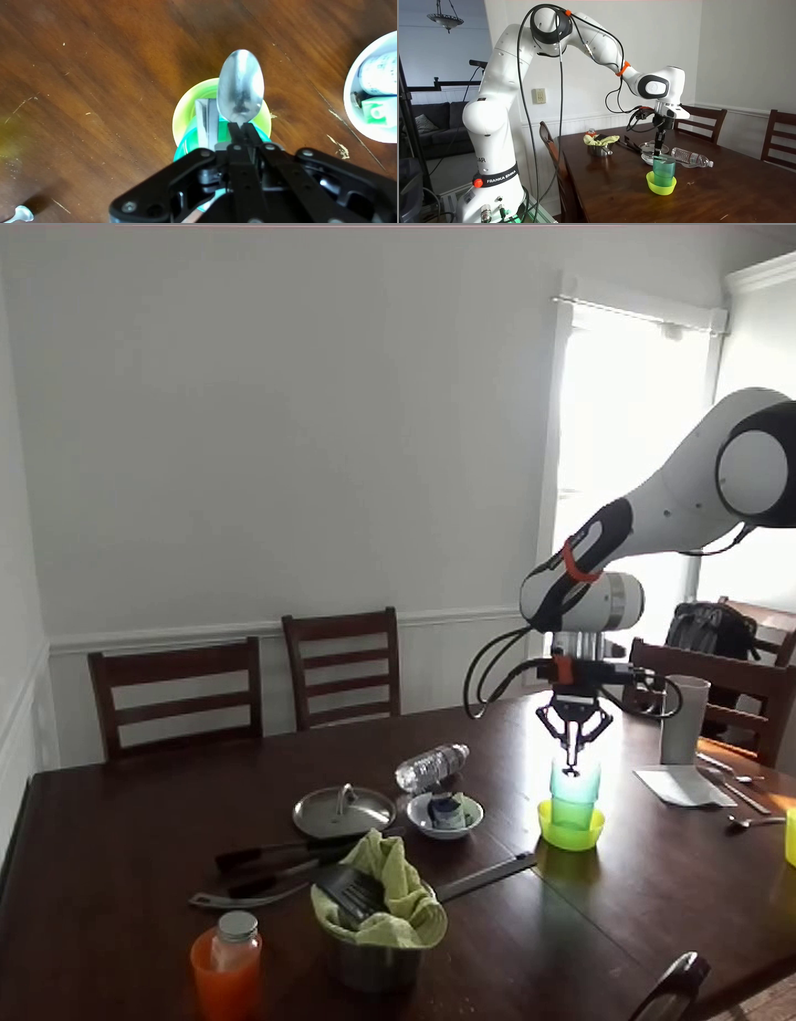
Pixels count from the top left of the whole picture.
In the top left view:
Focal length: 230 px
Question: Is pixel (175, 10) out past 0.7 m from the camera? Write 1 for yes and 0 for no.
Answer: 0

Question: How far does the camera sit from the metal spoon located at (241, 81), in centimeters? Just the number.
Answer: 16.2

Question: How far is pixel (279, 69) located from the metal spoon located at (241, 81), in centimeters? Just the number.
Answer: 17.1

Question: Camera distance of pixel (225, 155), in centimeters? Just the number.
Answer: 12.5

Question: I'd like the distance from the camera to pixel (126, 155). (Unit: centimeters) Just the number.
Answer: 34.1

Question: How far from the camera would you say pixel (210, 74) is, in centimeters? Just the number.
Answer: 31.3

